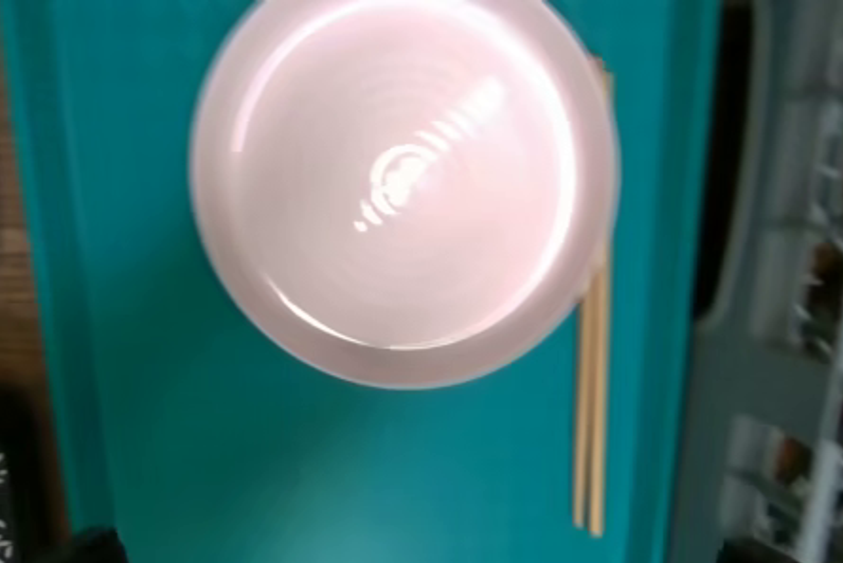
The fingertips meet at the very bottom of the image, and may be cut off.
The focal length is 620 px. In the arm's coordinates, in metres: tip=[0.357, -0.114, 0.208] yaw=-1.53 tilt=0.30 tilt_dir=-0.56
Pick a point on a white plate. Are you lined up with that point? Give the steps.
White plate: at (406, 171)
Going straight down, the gripper lands at: (347, 325)
Error right in the picture: about 0.028 m
Error up in the picture: about 0.071 m
Picture right, in the arm's axes = (cos(yaw), sin(yaw)) = (cos(-1.53), sin(-1.53)) = (0.041, -0.999)
Picture up, in the arm's axes = (-sin(yaw), cos(yaw)) = (0.999, 0.041)
Move = error right * picture right + error up * picture up = 0.028 * (0.041, -0.999) + 0.071 * (0.999, 0.041) = (0.072, -0.025) m
Target = tip + move = (0.357, -0.114) + (0.072, -0.025) = (0.429, -0.139) m
Distance to move = sqrt(0.072^2 + (-0.025)^2) = 0.076 m
Lined up (within 0.02 m)? 0.076 >= 0.02, so no
